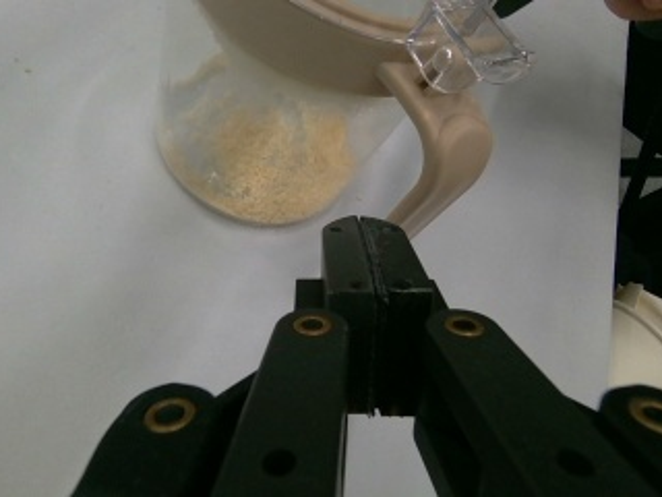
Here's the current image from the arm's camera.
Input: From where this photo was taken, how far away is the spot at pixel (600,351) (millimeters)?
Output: The camera is 214mm from the spot at pixel (600,351).
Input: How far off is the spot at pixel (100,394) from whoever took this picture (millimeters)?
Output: 128mm.
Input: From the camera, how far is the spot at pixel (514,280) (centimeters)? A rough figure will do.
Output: Estimated at 21cm.
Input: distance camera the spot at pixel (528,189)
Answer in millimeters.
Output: Its depth is about 238mm.
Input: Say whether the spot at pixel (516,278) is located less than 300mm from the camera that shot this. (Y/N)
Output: Y.
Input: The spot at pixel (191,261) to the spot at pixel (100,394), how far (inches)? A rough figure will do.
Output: Close to 2in.
